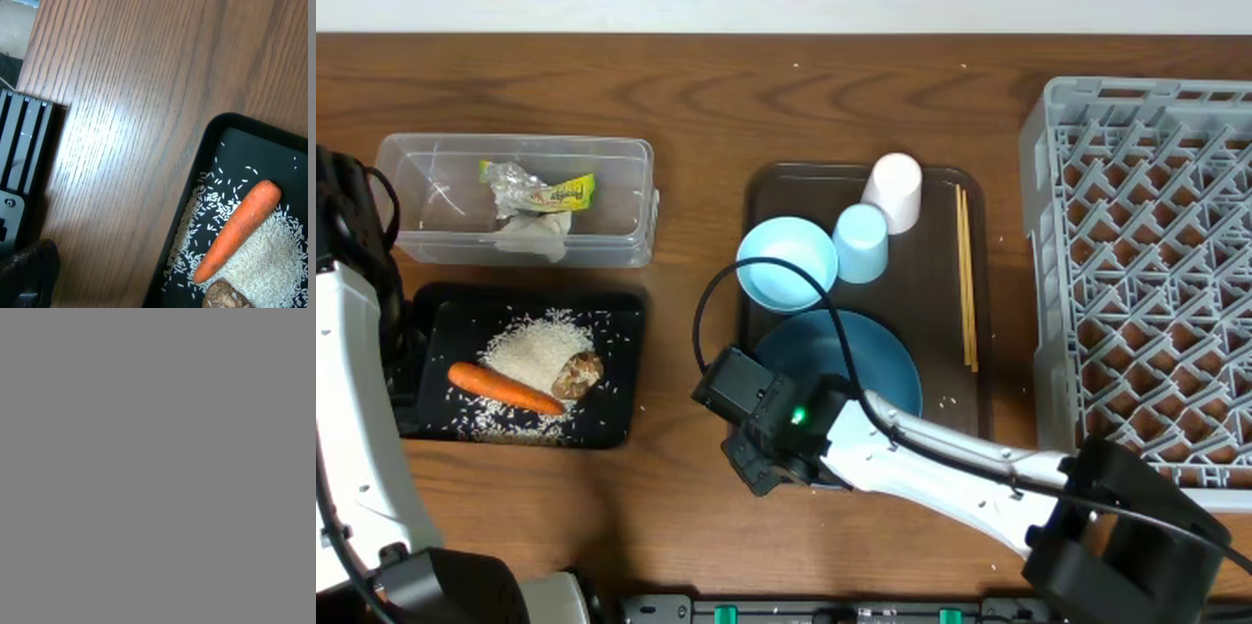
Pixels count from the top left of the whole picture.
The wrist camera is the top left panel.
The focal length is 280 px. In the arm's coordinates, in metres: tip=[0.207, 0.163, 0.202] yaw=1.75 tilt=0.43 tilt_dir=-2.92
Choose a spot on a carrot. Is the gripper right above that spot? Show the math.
Carrot: pixel (239, 230)
Going straight down, the gripper lands at: (191, 182)
Gap right in the picture ≈ 0.049 m
Gap up in the picture ≈ -0.048 m
Picture right, in the arm's axes = (cos(yaw), sin(yaw)) = (cos(1.75), sin(1.75)) = (-0.178, 0.984)
Picture up, in the arm's axes = (-sin(yaw), cos(yaw)) = (-0.984, -0.178)
Move = gap right * picture right + gap up * picture up = 0.049 * (-0.178, 0.984) + (-0.048) * (-0.984, -0.178) = (0.039, 0.057) m
Goal = tip + move = (0.207, 0.163) + (0.039, 0.057) = (0.246, 0.220) m
Length of the move = sqrt(0.039^2 + 0.057^2) = 0.069 m
Lined up (within 0.02 m)? 0.069 >= 0.02, so no
